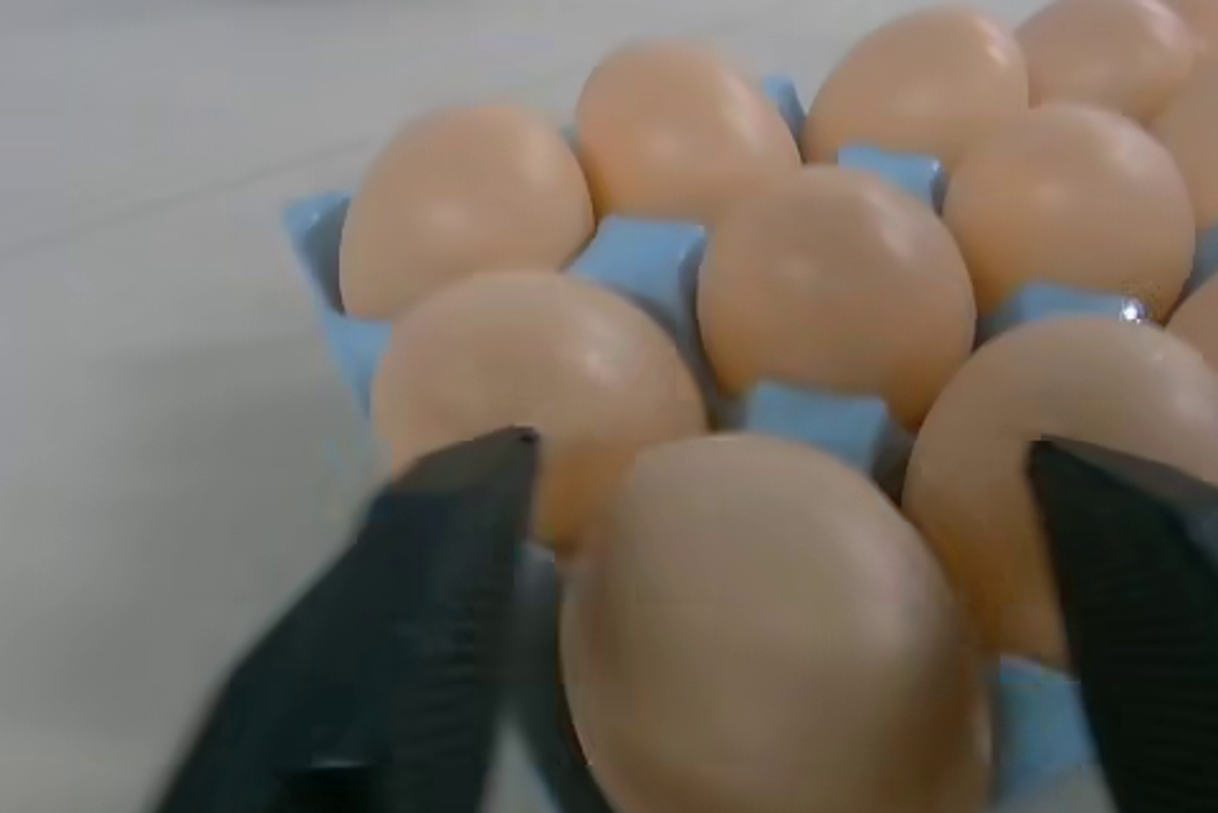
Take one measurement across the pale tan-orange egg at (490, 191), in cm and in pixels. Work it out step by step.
Real size ≈ 3.9 cm
Endpoints: (342, 236), (577, 165)
Size in the image = √((577 - 342)² + (236 - 165)²) = 245 px
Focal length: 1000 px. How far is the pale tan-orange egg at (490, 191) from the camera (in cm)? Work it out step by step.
Depth = focal length × real size / size in the image = 1000 × 3.9 / 245 = 15.9 cm
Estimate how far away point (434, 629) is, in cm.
7.0
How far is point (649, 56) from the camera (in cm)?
17.5
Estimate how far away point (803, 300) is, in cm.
13.4
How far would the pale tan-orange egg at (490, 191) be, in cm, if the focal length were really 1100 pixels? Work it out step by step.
Depth = focal length × real size / size in the image = 1100 × 3.9 / 245 = 17.5 cm
